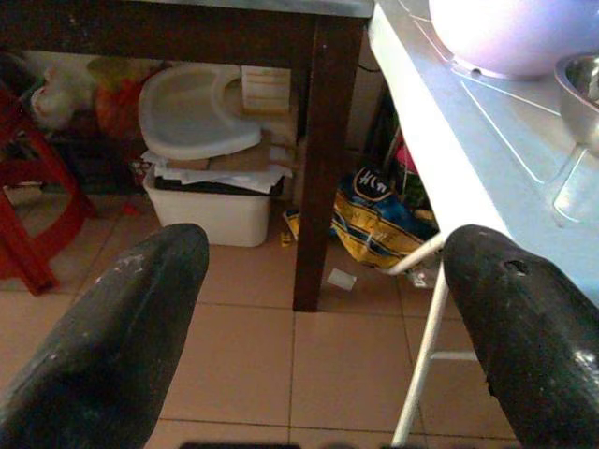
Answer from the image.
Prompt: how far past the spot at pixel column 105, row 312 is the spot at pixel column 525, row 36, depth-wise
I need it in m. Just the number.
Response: 0.177

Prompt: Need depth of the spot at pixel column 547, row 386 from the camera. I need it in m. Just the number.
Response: 0.062

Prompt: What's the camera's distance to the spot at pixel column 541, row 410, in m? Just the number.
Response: 0.063

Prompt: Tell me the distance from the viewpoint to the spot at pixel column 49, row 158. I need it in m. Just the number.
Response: 0.897

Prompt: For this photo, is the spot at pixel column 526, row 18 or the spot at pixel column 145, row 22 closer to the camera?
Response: spot at pixel column 526, row 18

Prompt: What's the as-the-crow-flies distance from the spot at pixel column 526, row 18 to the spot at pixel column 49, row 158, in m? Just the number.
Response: 0.995

